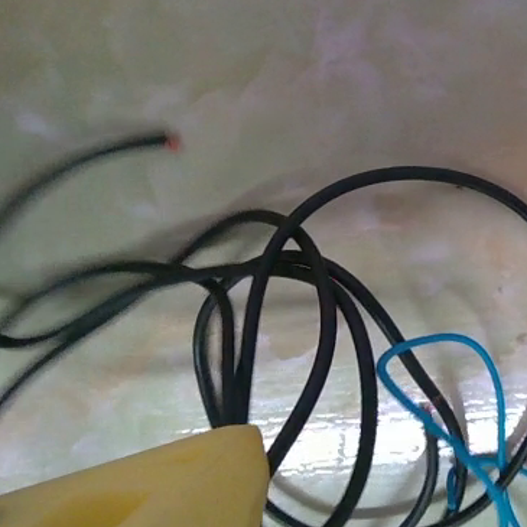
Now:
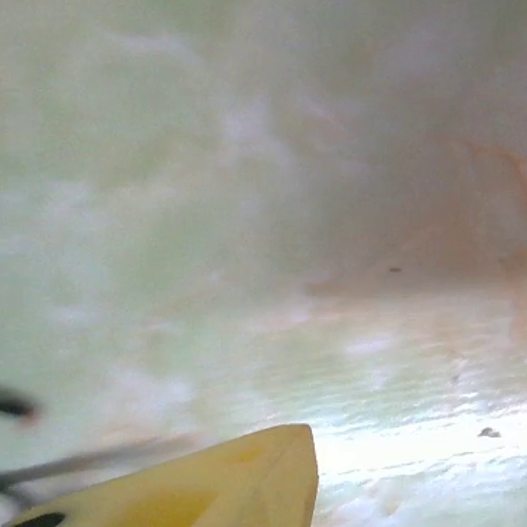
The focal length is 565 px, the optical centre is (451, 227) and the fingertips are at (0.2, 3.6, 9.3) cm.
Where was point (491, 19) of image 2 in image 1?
out of view
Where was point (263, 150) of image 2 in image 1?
[351, 71]
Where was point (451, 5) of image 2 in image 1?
out of view
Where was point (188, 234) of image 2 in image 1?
[271, 142]
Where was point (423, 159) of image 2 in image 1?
[494, 91]
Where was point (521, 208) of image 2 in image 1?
out of view
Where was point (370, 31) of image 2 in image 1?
out of view
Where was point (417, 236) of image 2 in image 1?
[480, 158]
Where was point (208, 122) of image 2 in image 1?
[304, 41]
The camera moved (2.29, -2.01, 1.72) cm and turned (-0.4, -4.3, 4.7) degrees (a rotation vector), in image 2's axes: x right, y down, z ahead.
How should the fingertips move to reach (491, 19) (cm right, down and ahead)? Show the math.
In image 1: out of view, so can't triangulate
Depth by eye ≈ 10.6 cm
Right of the camera = (x - centre x) × depth / focal length = (491 - 451) × 10.6 / 565 = 0.8 cm
Down from the camera = (y - centre y) × depth / focal length = (19 - 227) × 10.6 / 565 = -3.9 cm
From the fingertips = (right, down, depth) - fingertips = (0.8, -3.9, 10.6) - (0.2, 3.6, 9.3) = (0.6, -7.5, 1.3) cm
Would closing now pinch that exact spot? no
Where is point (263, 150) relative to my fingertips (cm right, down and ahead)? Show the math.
In image 1: (351, 71)
Lens distortion: small
Corrected for the turn = (351, 71) rotated by (0.4, 4.3, -4.7) degrees = (382, 75)
Shift in x = 382 - 263 = 119 px
Pixels from centre = 382 - 451 = -69 px
Depth = (focal length × move right - pixels from centre × move ahead) / shift = (565 × 2.29 - (-69) × 1.72) / 119 = (1293.85 - (-118.68)) / 119 = 1412.53 / 119 = 11.9 cm
Right of the camera = (x - centre x) × depth / focal length = (263 - 451) × 11.9 / 565 = -4.0 cm
Down from the camera = (y - centre y) × depth / focal length = (150 - 227) × 11.9 / 565 = -1.6 cm
From the fingertips = (right, down, depth) - fingertips = (-4.0, -1.6, 11.9) - (0.2, 3.6, 9.3) = (-4.2, -5.2, 2.6) cm
Would closing now pinch that exact spot? no
